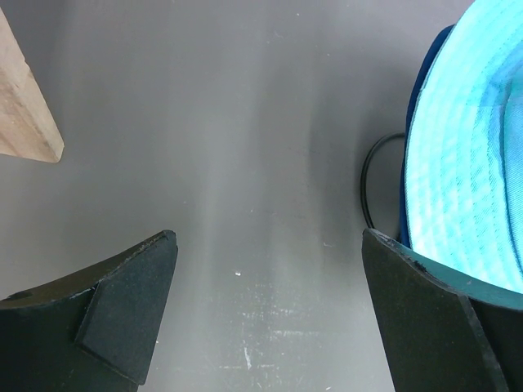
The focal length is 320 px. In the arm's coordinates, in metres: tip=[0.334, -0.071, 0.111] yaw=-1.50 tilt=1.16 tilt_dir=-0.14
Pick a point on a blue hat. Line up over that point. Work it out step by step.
Blue hat: pixel (463, 155)
Where the gripper would land: (212, 251)
Gap right in the picture ≈ 0.113 m
Gap up in the picture ≈ 0.050 m
Picture right, in the arm's axes = (cos(yaw), sin(yaw)) = (cos(-1.50), sin(-1.50)) = (0.071, -0.997)
Picture up, in the arm's axes = (-sin(yaw), cos(yaw)) = (0.997, 0.071)
Move = gap right × picture right + gap up × picture up = 0.113 × (0.071, -0.997) + 0.050 × (0.997, 0.071) = (0.058, -0.109) m
New position = tip + move = (0.334, -0.071) + (0.058, -0.109) = (0.392, -0.180) m
Length of the move = √(0.058² + (-0.109)²) = 0.123 m
Lined up to begin with (within 0.02 m)? 0.123 ≥ 0.02, so no
